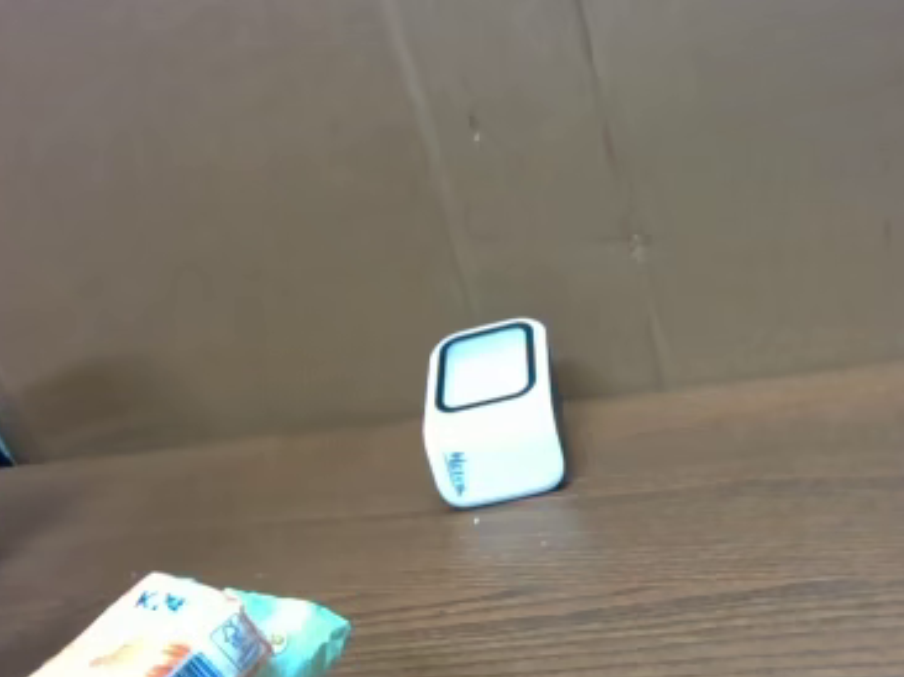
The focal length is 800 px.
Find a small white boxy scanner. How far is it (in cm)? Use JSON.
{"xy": [495, 445], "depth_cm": 53.2}
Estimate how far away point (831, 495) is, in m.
0.459
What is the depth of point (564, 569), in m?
0.460
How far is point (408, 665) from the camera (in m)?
0.416
